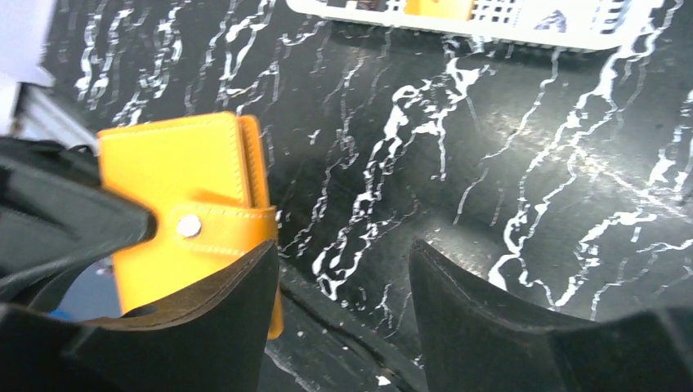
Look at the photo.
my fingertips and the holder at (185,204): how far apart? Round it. Approx. 7 cm.
